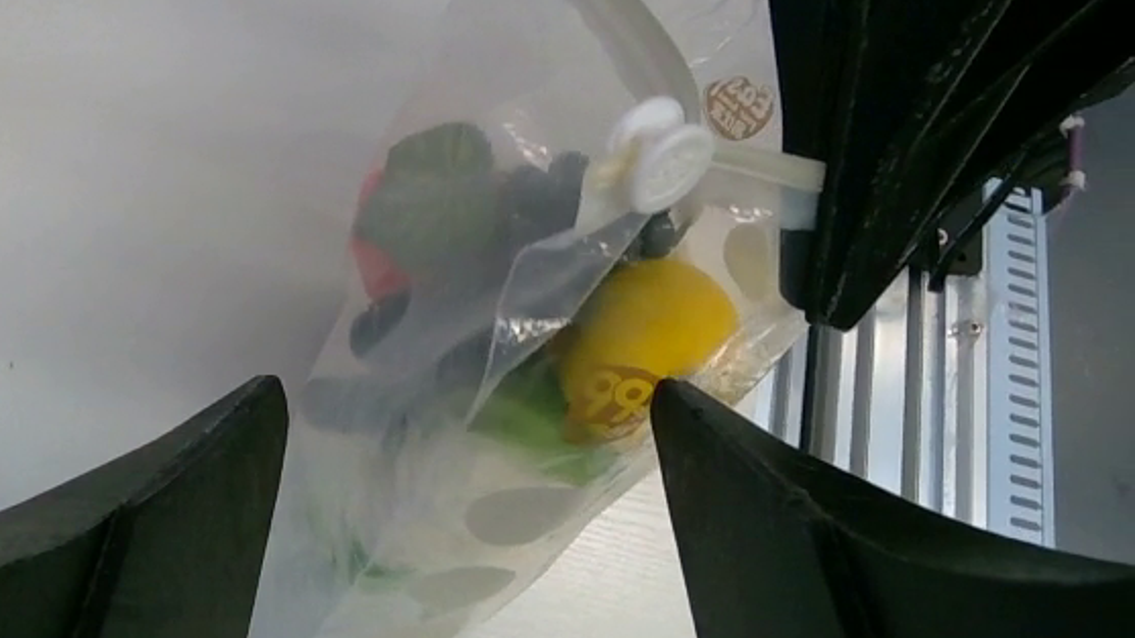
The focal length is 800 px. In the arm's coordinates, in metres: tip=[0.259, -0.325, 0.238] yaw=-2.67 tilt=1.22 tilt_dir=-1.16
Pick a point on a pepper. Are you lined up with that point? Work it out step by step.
Pepper: at (646, 343)
Going straight down, the gripper lands at: (394, 512)
Error right in the image ~ 0.030 m
Error up in the image ~ 0.010 m
Image right, in the arm's axes = (cos(yaw), sin(yaw)) = (cos(-2.67), sin(-2.67)) = (-0.891, -0.454)
Image up, in the arm's axes = (-sin(yaw), cos(yaw)) = (0.454, -0.891)
Move = error right * image right + error up * image up = 0.030 * (-0.891, -0.454) + 0.010 * (0.454, -0.891) = (-0.022, -0.023) m
Goal = tip + move = (0.259, -0.325) + (-0.022, -0.023) = (0.237, -0.348) m
Distance to move = sqrt((-0.022)**2 + (-0.023)**2) = 0.032 m
Lined up (within 0.02 m)? 0.032 >= 0.02, so no
